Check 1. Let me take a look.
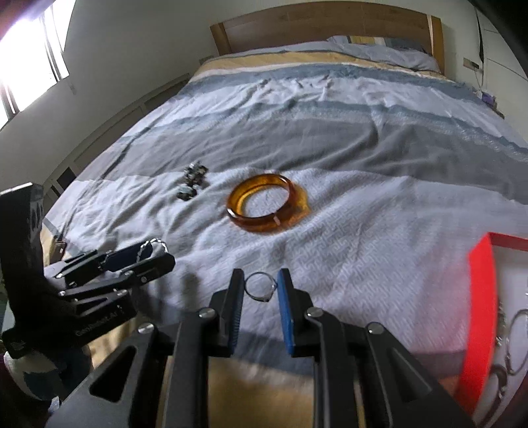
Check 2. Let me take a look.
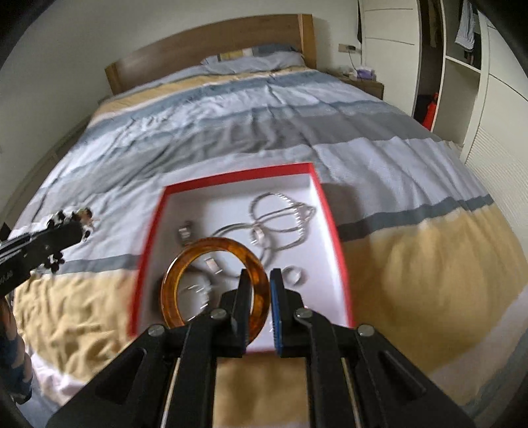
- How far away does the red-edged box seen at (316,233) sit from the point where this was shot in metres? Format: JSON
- {"result_m": 0.224}
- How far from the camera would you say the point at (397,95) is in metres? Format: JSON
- {"result_m": 1.027}
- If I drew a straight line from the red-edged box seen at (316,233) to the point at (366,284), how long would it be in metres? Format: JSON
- {"result_m": 0.081}
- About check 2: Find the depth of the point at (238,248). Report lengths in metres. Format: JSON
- {"result_m": 0.124}
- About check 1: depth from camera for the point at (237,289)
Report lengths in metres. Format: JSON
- {"result_m": 0.097}
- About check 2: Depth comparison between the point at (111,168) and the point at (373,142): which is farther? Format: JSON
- {"result": "point at (111,168)"}
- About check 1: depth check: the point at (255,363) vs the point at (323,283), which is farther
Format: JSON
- {"result": "point at (323,283)"}
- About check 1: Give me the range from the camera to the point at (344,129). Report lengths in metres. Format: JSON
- {"result_m": 0.274}
